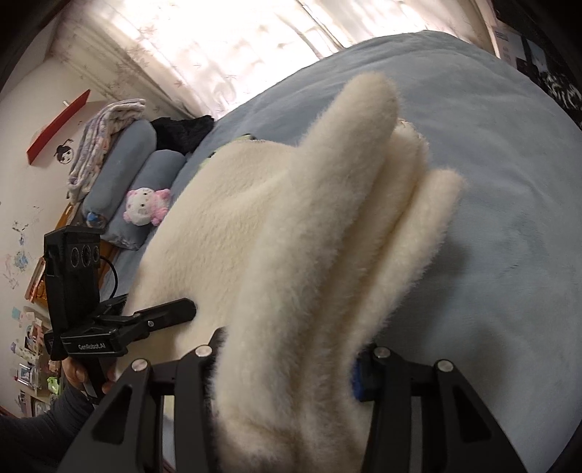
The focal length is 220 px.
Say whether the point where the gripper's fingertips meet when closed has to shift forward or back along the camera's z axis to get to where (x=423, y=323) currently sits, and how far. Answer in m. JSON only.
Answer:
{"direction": "forward", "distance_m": 0.041}

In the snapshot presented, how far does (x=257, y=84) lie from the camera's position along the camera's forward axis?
3.356 ft

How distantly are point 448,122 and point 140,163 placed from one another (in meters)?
1.241

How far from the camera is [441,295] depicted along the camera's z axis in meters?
0.171

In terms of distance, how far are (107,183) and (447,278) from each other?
1.197 m

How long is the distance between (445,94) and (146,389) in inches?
21.07

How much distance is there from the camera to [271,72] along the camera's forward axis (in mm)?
958

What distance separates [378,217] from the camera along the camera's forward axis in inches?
3.18

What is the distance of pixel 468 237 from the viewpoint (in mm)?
174

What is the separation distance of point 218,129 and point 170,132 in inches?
15.11

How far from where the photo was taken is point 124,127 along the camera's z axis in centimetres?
80.3

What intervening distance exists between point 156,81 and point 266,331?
65.85 inches

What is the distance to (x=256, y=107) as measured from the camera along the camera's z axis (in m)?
0.838

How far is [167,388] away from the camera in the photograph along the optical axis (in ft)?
0.209

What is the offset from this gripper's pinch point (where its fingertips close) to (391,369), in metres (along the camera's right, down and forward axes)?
(0.035, 0.007, -0.062)

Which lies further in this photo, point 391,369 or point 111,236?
point 111,236

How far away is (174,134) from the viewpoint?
3.626 feet

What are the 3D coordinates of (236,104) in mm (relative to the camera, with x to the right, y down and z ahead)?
(-344, -910, 1146)

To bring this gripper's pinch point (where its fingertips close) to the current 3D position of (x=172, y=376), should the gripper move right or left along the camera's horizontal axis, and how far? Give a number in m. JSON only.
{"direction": "left", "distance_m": 0.047}

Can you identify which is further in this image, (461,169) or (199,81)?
(199,81)

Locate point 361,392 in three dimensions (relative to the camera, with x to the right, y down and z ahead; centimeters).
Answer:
(2.6, 5.2, 6.7)

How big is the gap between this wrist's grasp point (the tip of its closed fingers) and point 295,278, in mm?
60

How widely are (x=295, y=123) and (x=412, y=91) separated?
306mm

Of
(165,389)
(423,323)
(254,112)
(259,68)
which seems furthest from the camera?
(259,68)

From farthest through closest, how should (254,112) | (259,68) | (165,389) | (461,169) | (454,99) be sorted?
(259,68) → (254,112) → (454,99) → (461,169) → (165,389)

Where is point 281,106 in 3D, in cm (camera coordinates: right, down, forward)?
(-3.3, -48.4, 64.0)

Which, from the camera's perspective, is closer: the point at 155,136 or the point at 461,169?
the point at 461,169
